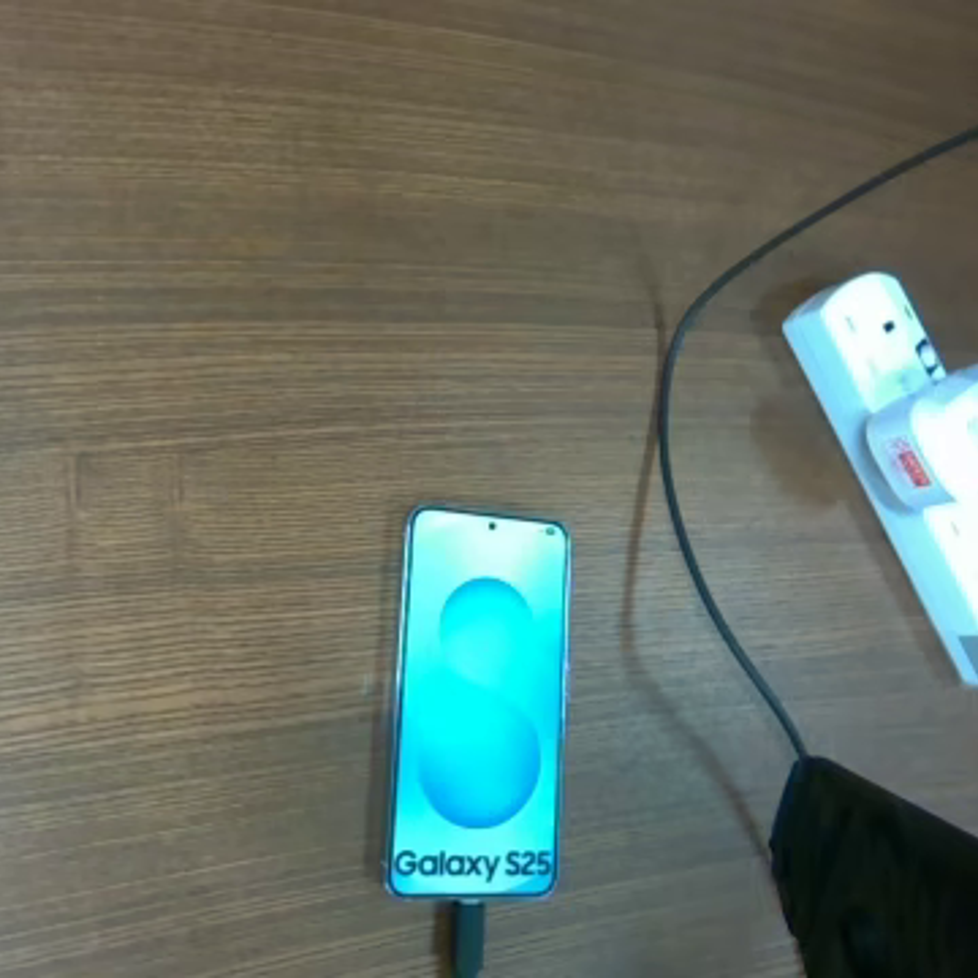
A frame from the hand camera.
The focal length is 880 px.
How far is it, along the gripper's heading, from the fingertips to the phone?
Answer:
Approx. 207 mm
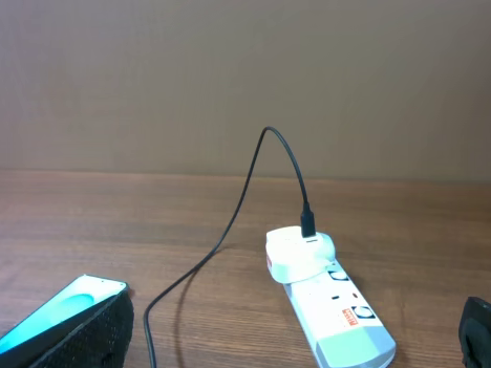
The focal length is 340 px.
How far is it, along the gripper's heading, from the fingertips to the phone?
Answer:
Approx. 201 mm
